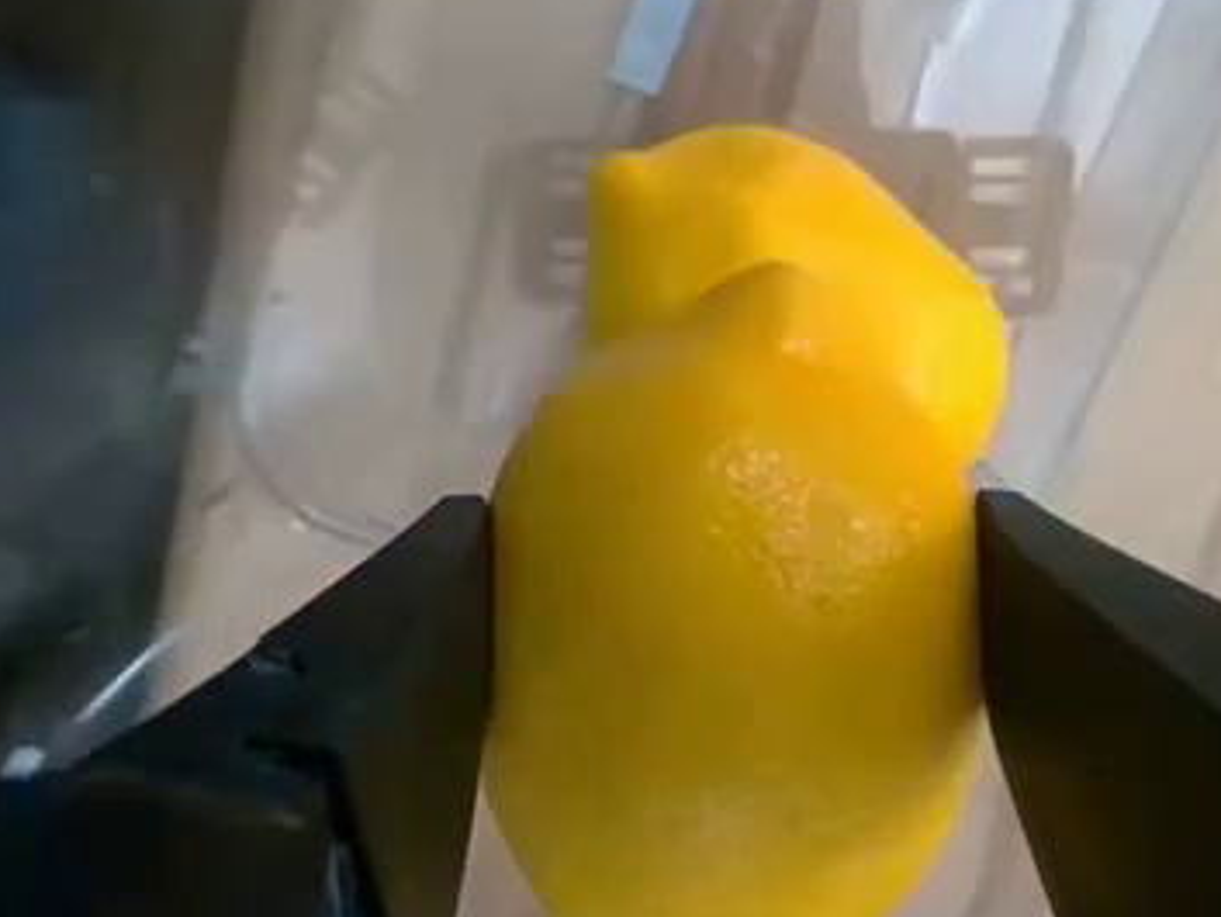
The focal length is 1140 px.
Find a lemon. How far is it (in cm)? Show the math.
Pixel: (731, 198)
Endpoints: (594, 203), (1008, 339)
Size in pixels = √((1008 − 594)² + (339 − 203)²) = 436 px
Physical size ≈ 6.1 cm
Distance from the camera = focal length × physical size / size in pixels = 1140 × 6.1 / 436 = 15.9 cm
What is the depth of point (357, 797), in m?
0.062
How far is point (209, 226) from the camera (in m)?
0.213
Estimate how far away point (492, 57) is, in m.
0.198
